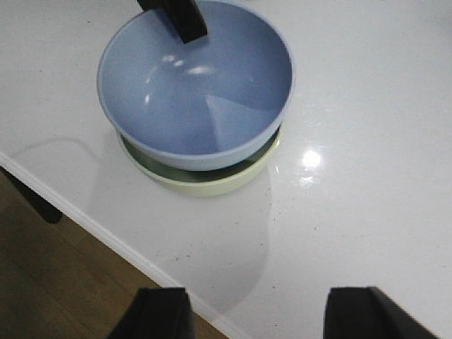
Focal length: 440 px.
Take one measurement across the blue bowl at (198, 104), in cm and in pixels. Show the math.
Actual size ≈ 13.7 cm
Opposite edges: (101, 104), (293, 69)
Apparent size = √((293 - 101)² + (104 - 69)²) = 195 px
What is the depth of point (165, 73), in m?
0.366
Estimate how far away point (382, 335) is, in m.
0.093
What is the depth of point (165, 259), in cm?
35.9
